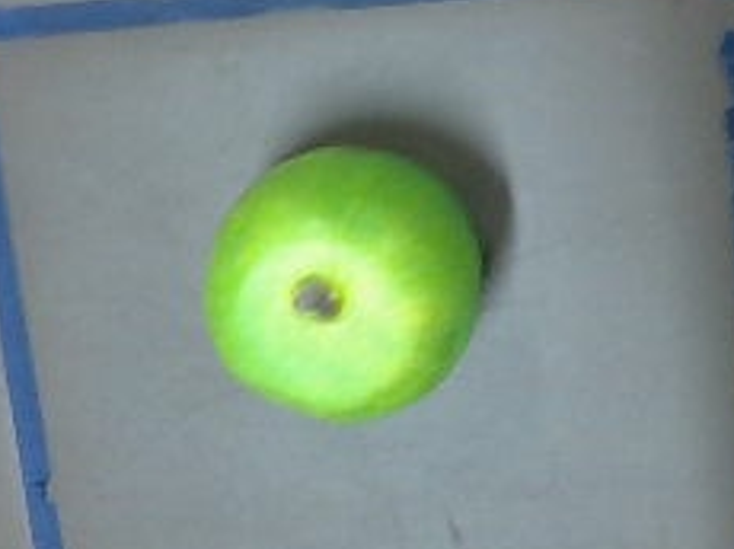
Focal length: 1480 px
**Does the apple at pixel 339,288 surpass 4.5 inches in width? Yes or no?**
no

